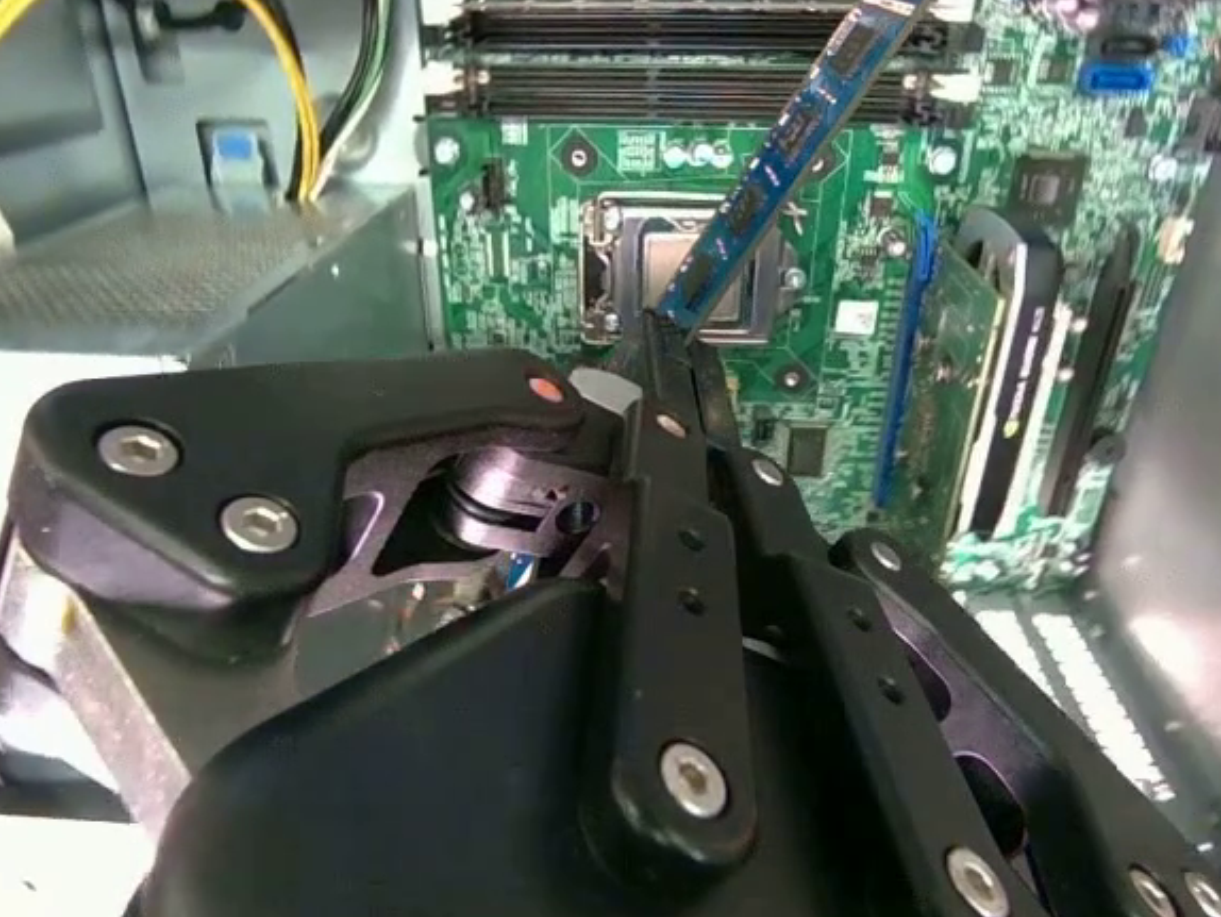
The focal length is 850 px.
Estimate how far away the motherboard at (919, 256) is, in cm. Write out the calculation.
Real size: about 25.0 cm
Edge pixels: (439, 256), (1194, 256)
Size in the image = 1194 - 439 = 755 px
Depth = focal length * real size / size in the image = 850 * 25.0 / 755 = 28.1 cm
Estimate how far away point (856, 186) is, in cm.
26.8
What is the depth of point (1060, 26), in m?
0.240
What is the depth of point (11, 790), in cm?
21.5
